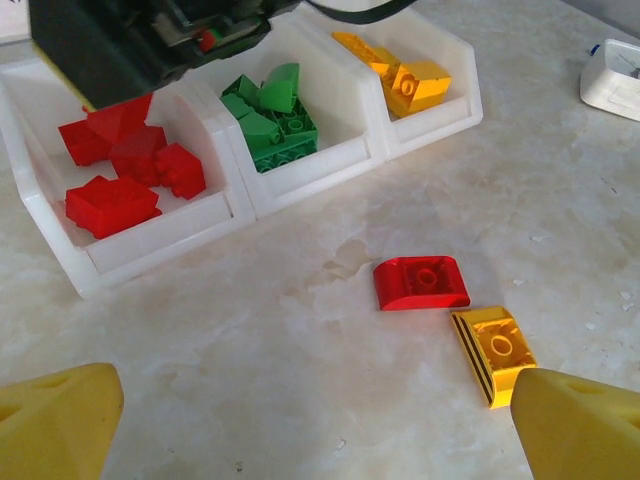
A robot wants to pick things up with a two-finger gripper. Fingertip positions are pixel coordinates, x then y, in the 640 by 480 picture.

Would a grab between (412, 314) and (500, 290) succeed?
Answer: No

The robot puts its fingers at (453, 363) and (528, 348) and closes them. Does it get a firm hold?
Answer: Yes

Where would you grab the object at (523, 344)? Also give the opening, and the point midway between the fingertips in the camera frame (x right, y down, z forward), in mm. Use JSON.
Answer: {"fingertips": [[440, 373], [542, 346]], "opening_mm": 76, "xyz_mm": [116, 75, 252]}

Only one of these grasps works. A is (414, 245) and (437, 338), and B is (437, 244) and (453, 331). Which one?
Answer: A

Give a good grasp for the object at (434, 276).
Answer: [[410, 247], [427, 336]]

